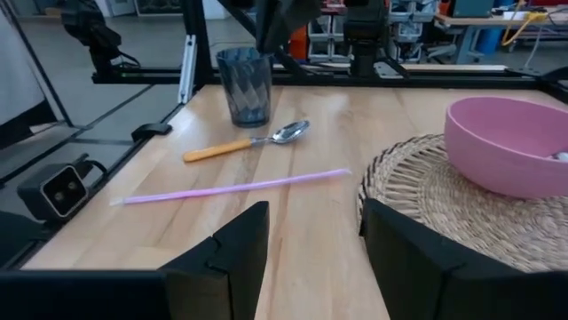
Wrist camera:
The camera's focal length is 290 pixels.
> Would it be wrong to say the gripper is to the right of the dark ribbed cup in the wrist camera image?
no
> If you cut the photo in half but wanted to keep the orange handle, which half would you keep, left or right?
left
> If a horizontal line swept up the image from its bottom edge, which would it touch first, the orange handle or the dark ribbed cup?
the orange handle
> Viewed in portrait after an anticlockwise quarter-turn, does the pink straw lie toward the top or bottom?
bottom
